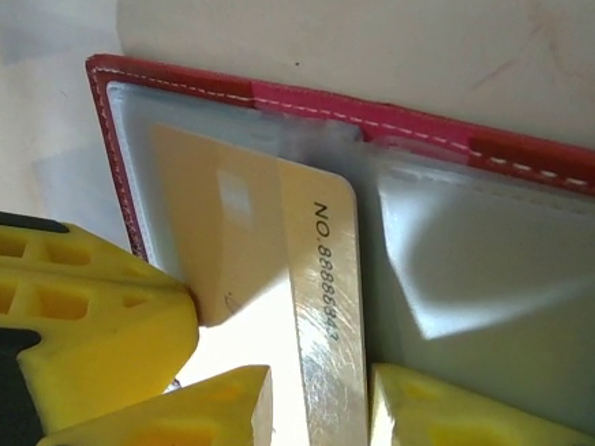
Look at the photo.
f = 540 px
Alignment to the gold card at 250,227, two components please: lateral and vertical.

Move 1.3 centimeters left and 2.5 centimeters up to align with the gold card at 250,227.

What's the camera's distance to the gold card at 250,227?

Its depth is about 9.6 centimeters.

